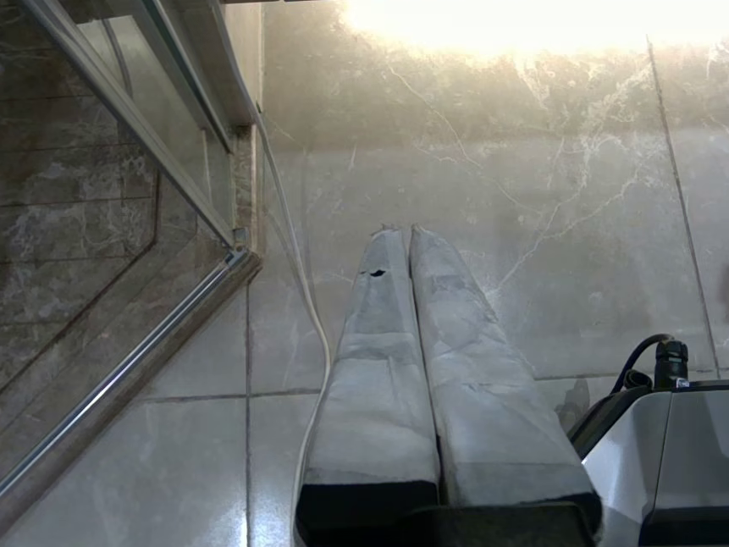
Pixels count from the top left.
Depth estimate for the surface at (159, 516), please. -> About 632 mm
how far away is the surface at (450, 72) from the surface at (271, 163) -> About 294 mm
Depth to the surface at (519, 158), please. -> About 758 mm
